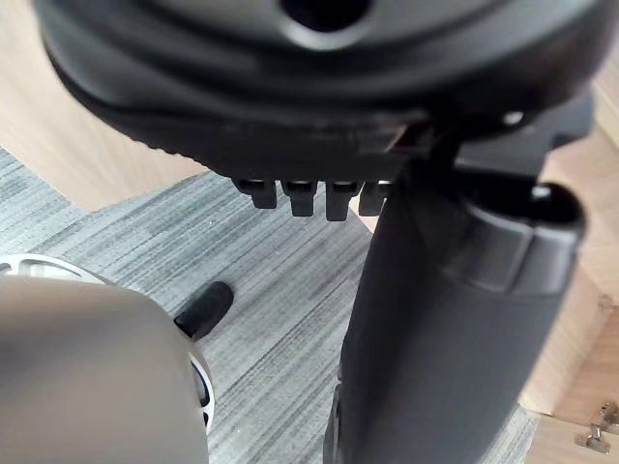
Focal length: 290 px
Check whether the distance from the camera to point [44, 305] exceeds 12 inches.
nope

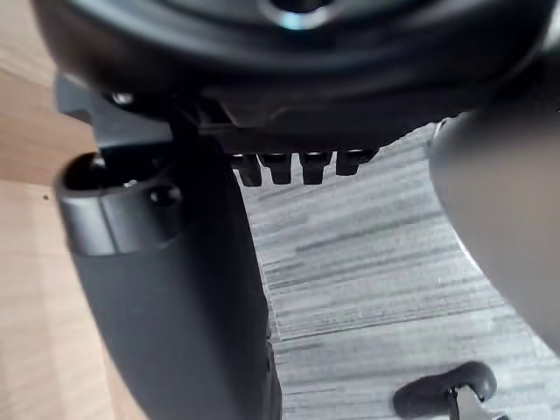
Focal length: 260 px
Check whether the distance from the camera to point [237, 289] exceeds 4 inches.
nope

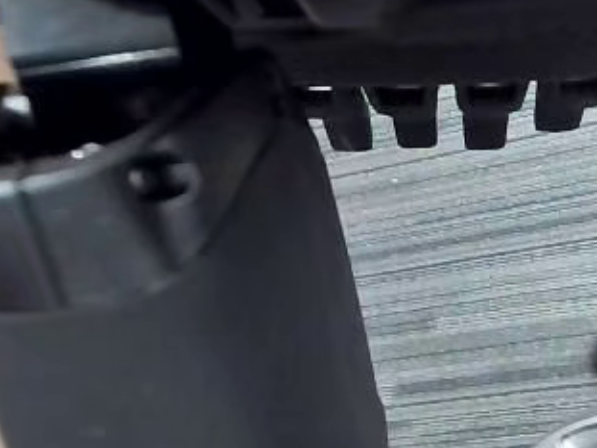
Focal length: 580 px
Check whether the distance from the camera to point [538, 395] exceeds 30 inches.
nope

